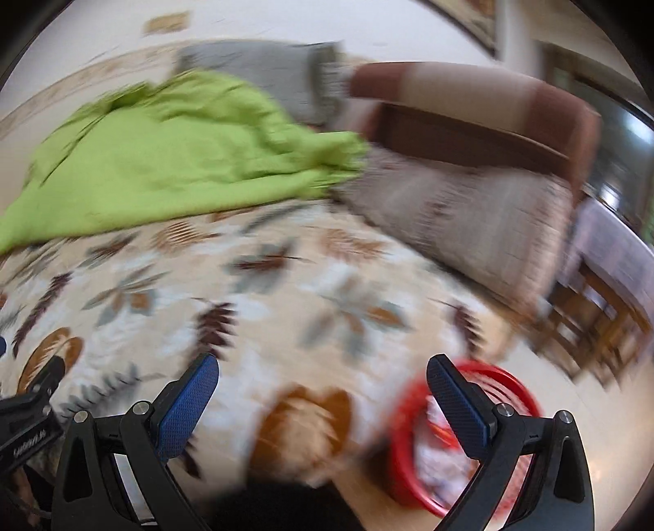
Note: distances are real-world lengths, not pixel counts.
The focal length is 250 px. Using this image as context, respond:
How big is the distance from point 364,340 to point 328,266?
16.7 centimetres

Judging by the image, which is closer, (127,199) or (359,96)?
(127,199)

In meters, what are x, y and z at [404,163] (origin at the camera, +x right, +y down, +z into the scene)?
(0.255, -0.374, 0.693)

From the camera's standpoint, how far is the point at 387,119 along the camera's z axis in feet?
2.579

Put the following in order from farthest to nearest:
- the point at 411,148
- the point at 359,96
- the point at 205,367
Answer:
the point at 359,96
the point at 411,148
the point at 205,367

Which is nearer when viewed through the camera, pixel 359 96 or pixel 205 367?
pixel 205 367

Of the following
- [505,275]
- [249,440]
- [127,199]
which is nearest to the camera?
[249,440]

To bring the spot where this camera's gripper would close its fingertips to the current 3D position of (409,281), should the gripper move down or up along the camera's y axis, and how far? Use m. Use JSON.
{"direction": "up", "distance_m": 0.038}

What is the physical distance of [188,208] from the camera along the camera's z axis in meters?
0.525

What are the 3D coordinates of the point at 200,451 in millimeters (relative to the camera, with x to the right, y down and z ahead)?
(-118, 163, 181)

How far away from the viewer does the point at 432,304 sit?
373mm

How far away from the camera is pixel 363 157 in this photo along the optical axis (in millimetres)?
680

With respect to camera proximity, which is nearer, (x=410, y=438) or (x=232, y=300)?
(x=410, y=438)

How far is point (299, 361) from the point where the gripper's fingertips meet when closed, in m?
0.160

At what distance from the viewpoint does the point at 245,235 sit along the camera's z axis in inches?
19.39

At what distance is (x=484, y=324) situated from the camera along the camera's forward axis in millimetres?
363

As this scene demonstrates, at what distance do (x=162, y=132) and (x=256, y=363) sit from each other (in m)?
0.729

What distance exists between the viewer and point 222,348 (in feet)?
0.898

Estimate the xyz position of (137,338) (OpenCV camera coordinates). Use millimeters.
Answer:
(-246, 74, 260)

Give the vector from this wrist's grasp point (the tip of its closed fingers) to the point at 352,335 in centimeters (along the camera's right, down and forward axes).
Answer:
(3.8, 3.2, 18.8)

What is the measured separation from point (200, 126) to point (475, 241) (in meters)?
0.792

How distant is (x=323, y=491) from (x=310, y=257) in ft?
1.208

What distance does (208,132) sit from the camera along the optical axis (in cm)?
59.3

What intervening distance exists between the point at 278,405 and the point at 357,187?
58.3 centimetres

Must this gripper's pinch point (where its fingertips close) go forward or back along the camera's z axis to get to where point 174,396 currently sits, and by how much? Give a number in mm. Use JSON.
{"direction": "back", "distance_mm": 57}

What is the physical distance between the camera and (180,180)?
1.788 ft

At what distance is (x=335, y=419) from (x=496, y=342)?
30.8 cm
